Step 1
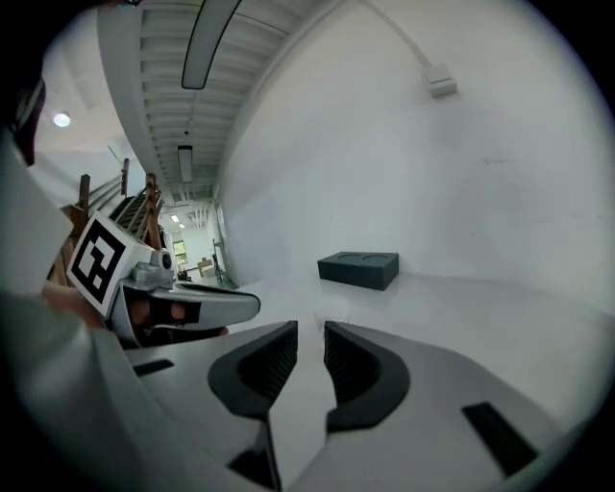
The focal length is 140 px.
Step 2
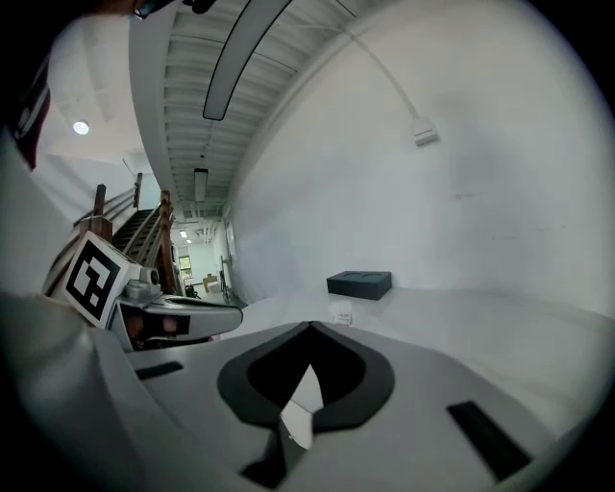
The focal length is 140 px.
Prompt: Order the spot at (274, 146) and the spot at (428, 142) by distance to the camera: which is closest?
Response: The spot at (428, 142)

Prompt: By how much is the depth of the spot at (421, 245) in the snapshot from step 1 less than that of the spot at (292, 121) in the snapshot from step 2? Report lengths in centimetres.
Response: 54.5 cm

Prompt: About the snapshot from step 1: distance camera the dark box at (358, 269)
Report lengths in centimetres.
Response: 39.9 cm

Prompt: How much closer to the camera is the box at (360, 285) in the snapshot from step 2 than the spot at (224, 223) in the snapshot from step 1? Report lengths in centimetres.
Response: 202.2 cm

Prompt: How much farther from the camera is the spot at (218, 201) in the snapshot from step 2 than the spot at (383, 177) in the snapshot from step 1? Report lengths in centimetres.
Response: 249.9 cm

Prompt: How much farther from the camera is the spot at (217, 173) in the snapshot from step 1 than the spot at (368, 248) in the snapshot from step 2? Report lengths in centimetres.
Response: 177.7 cm

